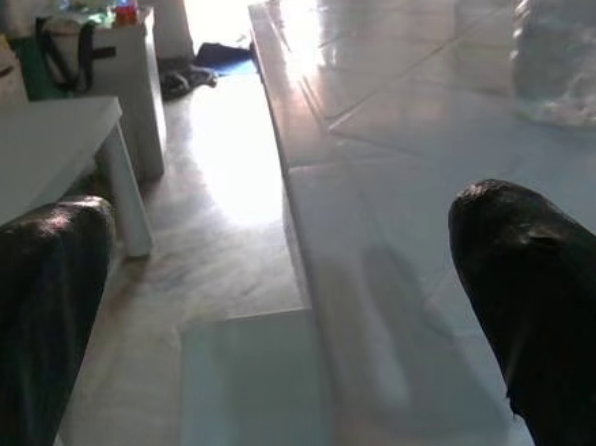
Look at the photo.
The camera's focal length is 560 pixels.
Operator: For this photo, is the spot at column 35, row 311 or the spot at column 327, row 212 closer to the camera?
Robot: the spot at column 35, row 311
Operator: Could you tell me how far apart the spot at column 35, row 311 and the spot at column 364, row 296 really are? Answer in cm.
Robot: 13.7 cm
Operator: From the camera's point of view, is the spot at column 356, row 290 more than 10 cm away?
Robot: yep
